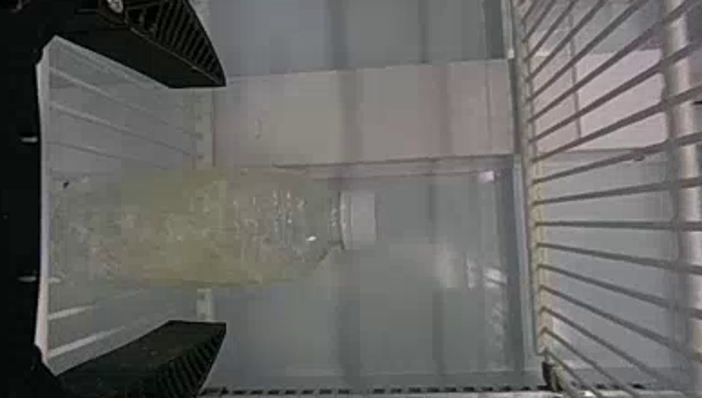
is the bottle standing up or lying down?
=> lying on its side
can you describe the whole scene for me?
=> a clear plastic bottle with a white cap and a pale yellowish tint lies on its side among pale, see-through surfaces that look like the inside of a fridge or bin. a white wire rack runs along the right side, and a pale flat strip crosses behind the bottle. two dark ridged gripper fingers poke in from the left.
Depth estimate for the point at [189, 129], please. Tell me briefly.
=> Looks like 35.9 cm.
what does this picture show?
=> a gripper's view of a clear, white-capped plastic bottle lying on its side near a white wire rack.
The point at [465, 304] vs the point at [684, 85]: is the first one farther from the camera?
=> yes
The point at [400, 40] is how far from the camera? Tell me briefly.
=> The camera is 36.0 cm from the point at [400, 40].
